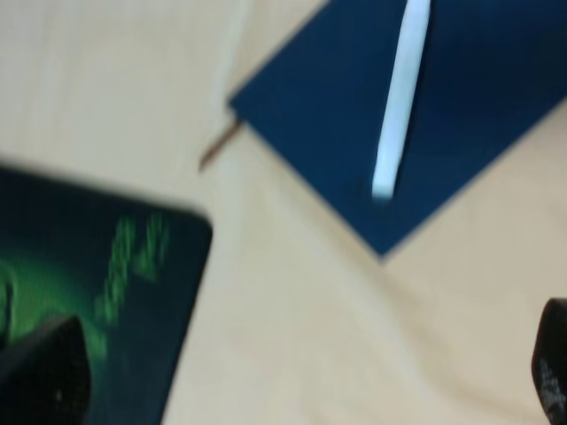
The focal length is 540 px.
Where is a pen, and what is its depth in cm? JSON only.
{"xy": [400, 97], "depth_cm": 34.8}
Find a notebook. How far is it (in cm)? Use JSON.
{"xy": [497, 106], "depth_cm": 34.9}
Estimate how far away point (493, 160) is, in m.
0.352
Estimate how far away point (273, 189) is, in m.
0.382
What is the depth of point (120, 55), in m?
0.394
